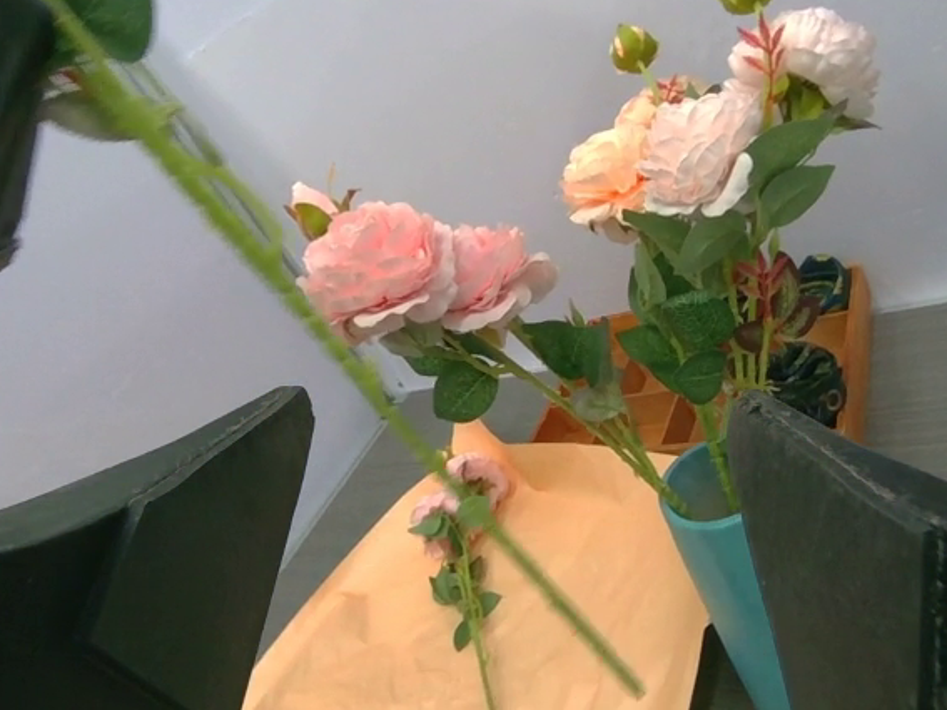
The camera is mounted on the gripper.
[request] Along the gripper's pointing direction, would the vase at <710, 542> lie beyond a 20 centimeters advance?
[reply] No
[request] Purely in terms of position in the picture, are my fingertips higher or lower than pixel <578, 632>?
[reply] Higher
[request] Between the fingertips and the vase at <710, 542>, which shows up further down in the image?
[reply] The vase at <710, 542>
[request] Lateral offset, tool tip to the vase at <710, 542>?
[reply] Right 9.7 centimeters
